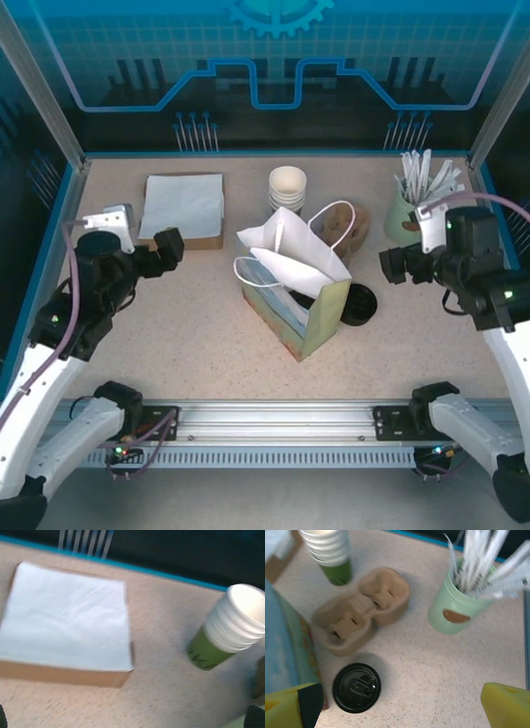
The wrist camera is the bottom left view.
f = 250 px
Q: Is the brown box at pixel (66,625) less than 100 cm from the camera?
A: Yes.
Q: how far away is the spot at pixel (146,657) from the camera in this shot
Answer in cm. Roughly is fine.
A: The spot at pixel (146,657) sits about 48 cm away.
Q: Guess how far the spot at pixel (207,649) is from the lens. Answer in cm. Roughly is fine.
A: I'd say 44 cm.
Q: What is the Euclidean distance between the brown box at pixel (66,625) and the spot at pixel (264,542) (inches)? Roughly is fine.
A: Around 22 in, point to point.
